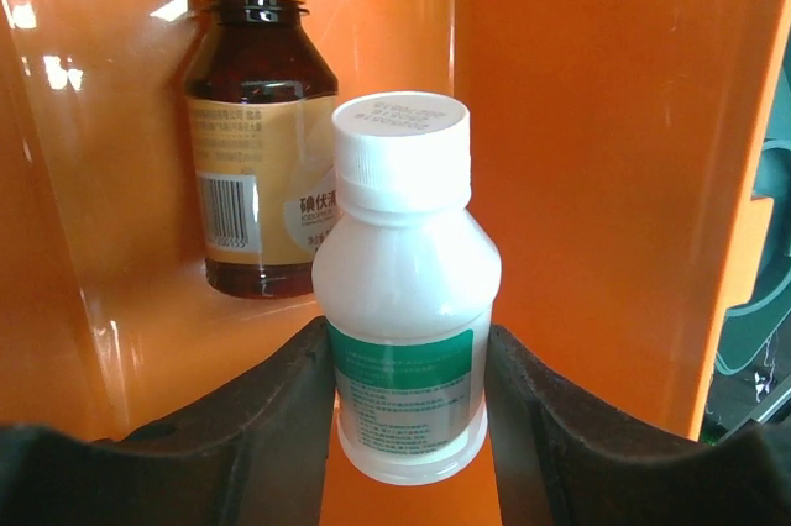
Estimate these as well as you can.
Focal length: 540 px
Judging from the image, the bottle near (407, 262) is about 3.8 inches long.
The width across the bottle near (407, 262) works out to 1.6 inches.
